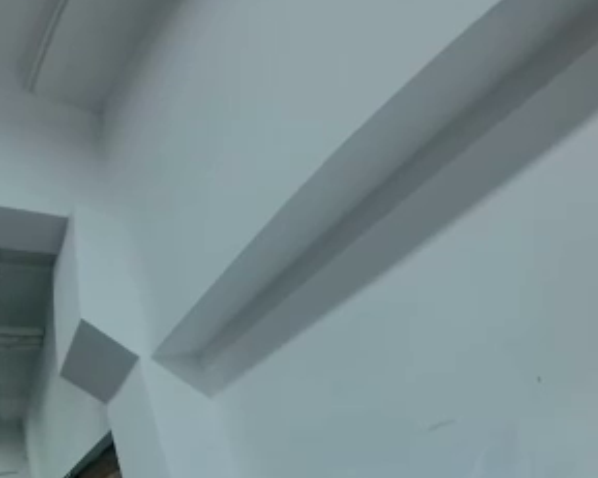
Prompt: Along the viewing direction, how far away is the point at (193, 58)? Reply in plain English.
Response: Relative to the camera, the point at (193, 58) sits at a depth of 99.8 centimeters.

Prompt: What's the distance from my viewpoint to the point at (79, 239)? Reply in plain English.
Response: The point at (79, 239) lies at roughly 92.0 centimeters from the camera.

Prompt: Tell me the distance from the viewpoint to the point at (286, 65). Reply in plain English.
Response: The point at (286, 65) has a depth from the camera of 67.5 centimeters.

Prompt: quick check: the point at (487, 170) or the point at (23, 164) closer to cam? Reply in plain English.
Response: The point at (487, 170) and the point at (23, 164) differ in depth, and the closer of them is the point at (487, 170).

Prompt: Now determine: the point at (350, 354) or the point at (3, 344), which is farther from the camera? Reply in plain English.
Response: Comparing how far the point at (350, 354) and the point at (3, 344) are from the camera, the farther is the point at (3, 344).

